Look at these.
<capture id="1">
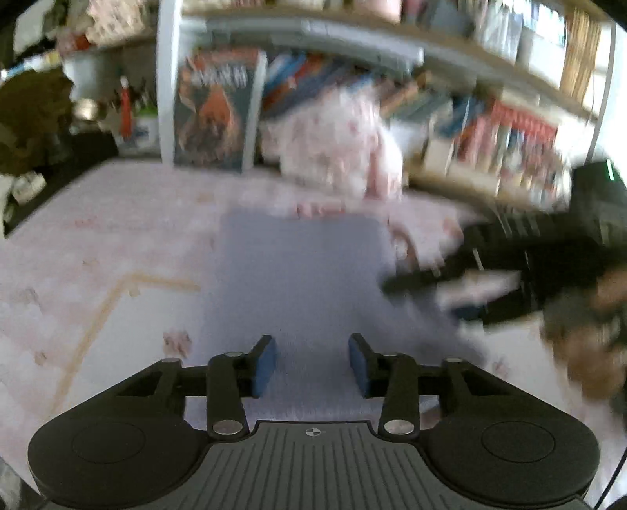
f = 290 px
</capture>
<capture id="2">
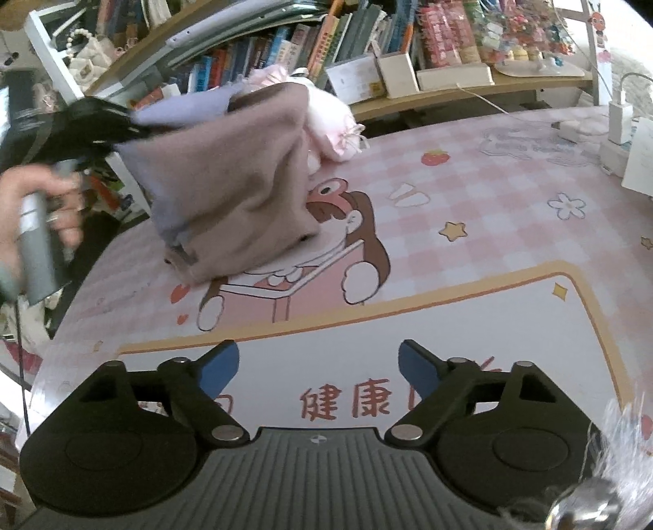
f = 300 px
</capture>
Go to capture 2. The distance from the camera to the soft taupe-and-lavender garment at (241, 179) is 0.323 m.
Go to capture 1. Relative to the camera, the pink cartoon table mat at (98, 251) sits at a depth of 0.307 m.
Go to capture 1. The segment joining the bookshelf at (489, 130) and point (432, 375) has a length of 0.629 m.
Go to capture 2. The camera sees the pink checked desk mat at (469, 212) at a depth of 0.260 m.
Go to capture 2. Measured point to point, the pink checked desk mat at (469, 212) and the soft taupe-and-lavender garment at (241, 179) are 0.242 m apart.
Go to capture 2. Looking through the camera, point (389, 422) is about 0.171 m away.
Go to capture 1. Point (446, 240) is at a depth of 0.418 m.
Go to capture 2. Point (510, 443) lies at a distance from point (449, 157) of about 0.359 m.
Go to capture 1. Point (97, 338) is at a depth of 0.215 m.
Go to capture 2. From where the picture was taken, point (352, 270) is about 0.270 m away.
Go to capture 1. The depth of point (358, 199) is 0.481 m.
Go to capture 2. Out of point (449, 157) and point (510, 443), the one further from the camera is point (449, 157).
